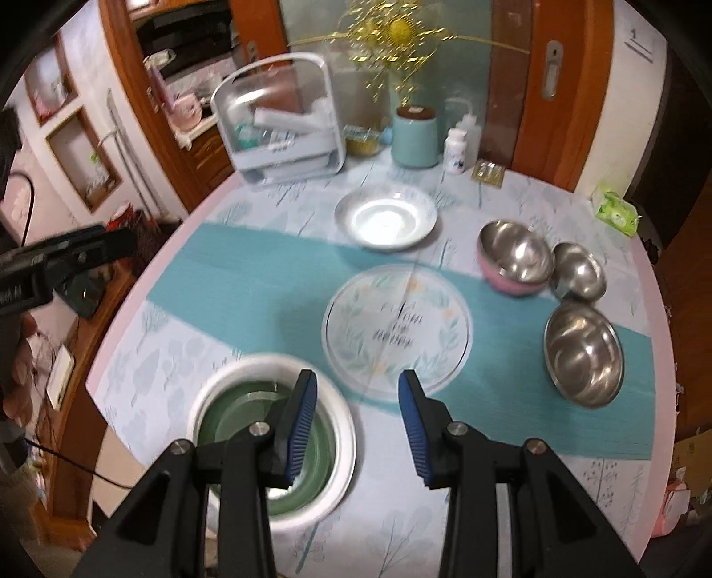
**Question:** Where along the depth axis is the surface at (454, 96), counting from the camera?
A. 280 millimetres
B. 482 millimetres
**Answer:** B. 482 millimetres

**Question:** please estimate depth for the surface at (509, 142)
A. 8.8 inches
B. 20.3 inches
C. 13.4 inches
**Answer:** B. 20.3 inches

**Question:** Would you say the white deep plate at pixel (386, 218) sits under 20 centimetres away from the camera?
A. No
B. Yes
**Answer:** A. No

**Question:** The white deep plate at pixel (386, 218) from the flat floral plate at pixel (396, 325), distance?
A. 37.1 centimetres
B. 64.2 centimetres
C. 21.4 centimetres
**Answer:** C. 21.4 centimetres

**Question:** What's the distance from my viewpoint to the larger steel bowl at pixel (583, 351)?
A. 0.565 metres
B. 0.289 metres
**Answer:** B. 0.289 metres

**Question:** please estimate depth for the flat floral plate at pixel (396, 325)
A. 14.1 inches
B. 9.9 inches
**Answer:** A. 14.1 inches

